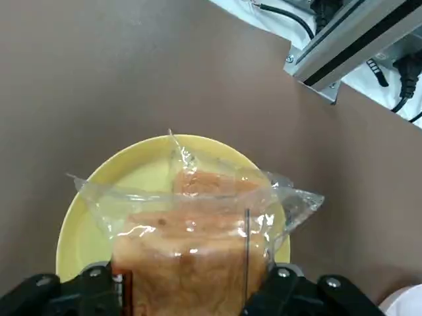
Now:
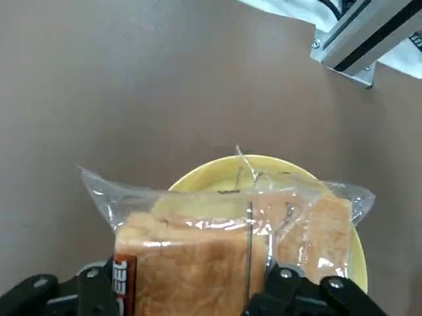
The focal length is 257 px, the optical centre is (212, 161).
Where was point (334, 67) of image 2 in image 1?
[304, 81]
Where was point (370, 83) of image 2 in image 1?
[334, 100]
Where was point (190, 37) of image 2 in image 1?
[177, 37]
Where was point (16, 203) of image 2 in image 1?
out of view
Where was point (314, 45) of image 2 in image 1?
[288, 59]
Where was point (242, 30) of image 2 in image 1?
[226, 38]
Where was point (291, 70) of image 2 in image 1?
[265, 79]
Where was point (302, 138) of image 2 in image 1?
[270, 141]
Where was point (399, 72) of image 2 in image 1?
[360, 94]
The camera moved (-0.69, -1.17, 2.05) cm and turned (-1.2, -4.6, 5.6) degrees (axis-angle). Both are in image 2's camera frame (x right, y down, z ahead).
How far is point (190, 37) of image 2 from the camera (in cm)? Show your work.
In image 1: (177, 37)
Lens distortion: small
Without the rotation = (177, 37) rotated by (1.2, 4.6, -5.6) degrees = (185, 35)
Disparity in x = 185 - 190 = -5 px, too small to triangulate
Depth by eye: about 24.7 cm
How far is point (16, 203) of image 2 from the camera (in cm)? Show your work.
In image 1: out of view, so can't triangulate
Depth by eye: about 19.2 cm
